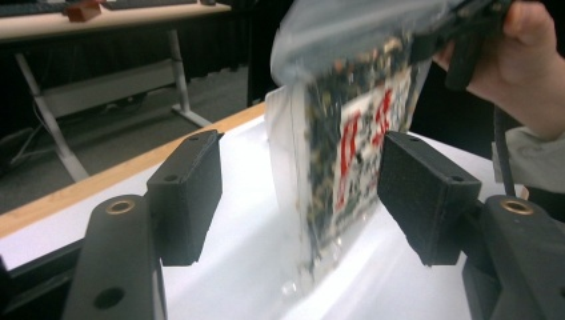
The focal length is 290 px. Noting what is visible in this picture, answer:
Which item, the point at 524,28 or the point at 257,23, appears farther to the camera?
the point at 257,23

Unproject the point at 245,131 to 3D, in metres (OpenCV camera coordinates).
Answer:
(-0.076, -0.060, 0.621)

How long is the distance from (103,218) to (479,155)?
2.440 feet

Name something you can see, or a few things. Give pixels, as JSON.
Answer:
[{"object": "bag", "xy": [345, 140]}]

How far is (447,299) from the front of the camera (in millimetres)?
332

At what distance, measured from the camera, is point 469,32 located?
8.60 inches

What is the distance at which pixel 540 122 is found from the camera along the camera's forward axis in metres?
0.283

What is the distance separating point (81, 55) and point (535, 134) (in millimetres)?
2144

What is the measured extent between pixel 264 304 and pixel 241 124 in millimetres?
430

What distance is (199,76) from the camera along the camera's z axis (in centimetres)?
258.9

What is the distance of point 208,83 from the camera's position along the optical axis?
99.59 inches

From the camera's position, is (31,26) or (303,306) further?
(31,26)

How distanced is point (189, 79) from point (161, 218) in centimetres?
266.9

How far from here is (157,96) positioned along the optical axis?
2.257m

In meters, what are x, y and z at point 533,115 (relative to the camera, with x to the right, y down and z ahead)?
(0.248, -0.043, 0.281)

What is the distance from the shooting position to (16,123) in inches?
64.45

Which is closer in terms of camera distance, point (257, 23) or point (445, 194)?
point (445, 194)

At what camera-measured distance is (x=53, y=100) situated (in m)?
1.418
